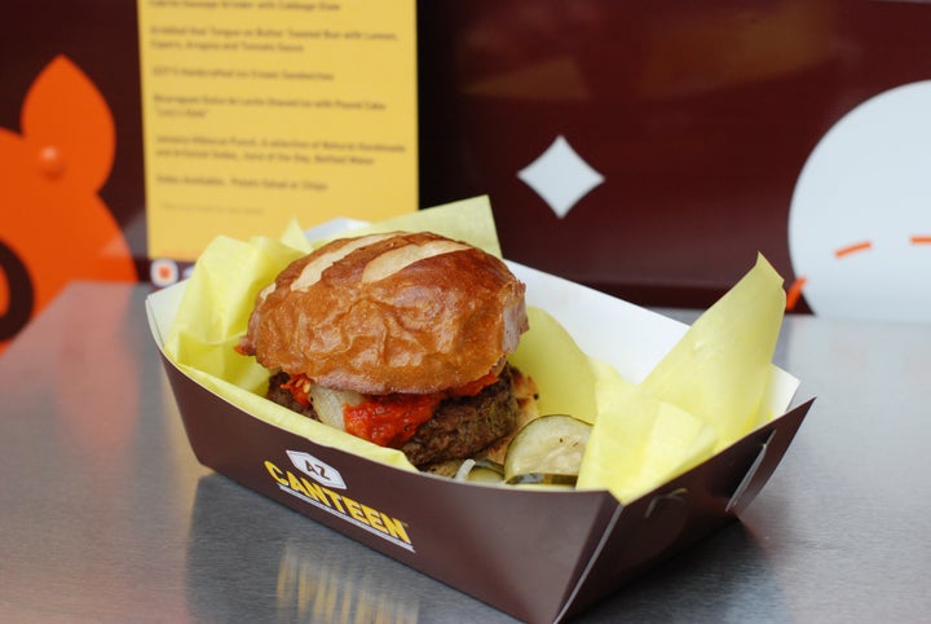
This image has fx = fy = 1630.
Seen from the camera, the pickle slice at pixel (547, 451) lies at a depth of 59.5cm.
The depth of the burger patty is 60.6cm.
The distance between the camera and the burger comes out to 58.2cm.
